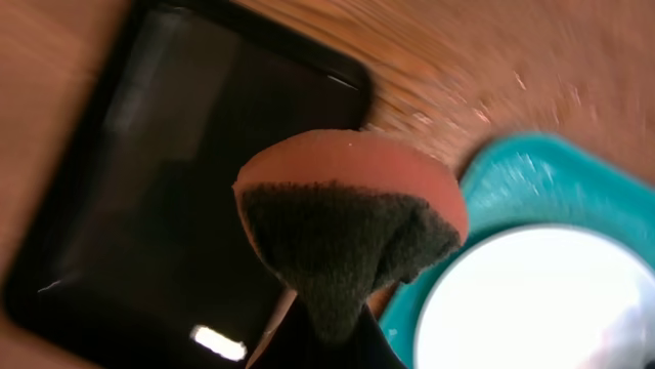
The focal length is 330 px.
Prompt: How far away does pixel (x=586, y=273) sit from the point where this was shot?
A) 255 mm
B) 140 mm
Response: A)

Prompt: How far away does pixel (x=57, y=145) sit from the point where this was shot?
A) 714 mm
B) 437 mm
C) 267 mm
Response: C)

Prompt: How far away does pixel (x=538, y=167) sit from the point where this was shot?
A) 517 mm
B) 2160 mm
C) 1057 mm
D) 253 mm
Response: D)

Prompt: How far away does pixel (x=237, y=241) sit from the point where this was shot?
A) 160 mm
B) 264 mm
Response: B)

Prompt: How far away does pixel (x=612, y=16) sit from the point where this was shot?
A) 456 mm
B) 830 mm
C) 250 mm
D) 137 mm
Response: C)

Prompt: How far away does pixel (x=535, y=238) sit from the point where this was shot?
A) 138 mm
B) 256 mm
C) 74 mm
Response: B)

